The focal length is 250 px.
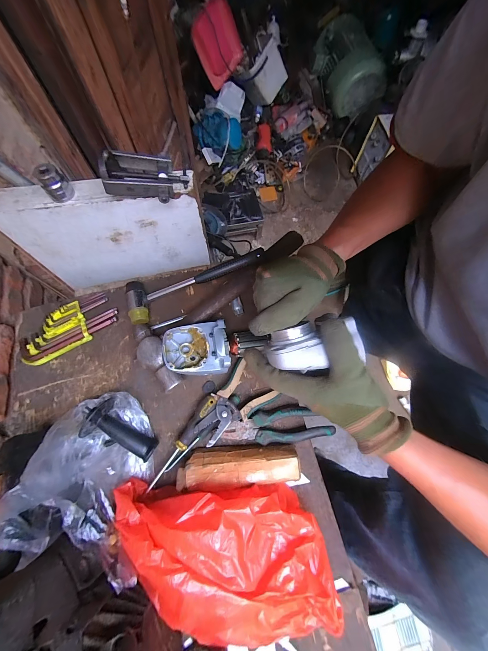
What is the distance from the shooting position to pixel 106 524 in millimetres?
313

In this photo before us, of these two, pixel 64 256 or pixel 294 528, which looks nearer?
pixel 294 528

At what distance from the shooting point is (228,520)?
0.302 meters

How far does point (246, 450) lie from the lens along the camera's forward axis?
385mm

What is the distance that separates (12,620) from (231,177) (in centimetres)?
171.6

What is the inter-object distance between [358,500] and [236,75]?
1993 mm

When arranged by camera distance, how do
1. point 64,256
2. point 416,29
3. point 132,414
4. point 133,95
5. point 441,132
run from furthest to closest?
1. point 416,29
2. point 133,95
3. point 64,256
4. point 132,414
5. point 441,132

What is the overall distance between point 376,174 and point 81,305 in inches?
21.11

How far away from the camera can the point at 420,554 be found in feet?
0.895

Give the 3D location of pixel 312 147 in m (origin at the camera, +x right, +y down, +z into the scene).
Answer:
(0.448, -1.170, 1.619)

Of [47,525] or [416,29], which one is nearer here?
[47,525]

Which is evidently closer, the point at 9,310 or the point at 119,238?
the point at 119,238

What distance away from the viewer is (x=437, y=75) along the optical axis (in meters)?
0.228

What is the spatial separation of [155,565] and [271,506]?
0.488ft

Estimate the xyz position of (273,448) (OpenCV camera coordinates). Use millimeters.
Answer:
(46, 193, 386)

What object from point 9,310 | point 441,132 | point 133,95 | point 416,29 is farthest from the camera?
point 416,29

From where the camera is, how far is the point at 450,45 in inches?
8.42

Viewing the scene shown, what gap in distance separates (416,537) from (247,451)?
8.76 inches

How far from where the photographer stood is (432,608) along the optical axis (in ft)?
0.838

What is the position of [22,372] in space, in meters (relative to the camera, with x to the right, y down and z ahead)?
(-0.399, 0.085, 0.444)

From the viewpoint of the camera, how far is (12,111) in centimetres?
51.0

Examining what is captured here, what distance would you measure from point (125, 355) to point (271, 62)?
1.727 meters

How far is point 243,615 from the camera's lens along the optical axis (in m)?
0.285
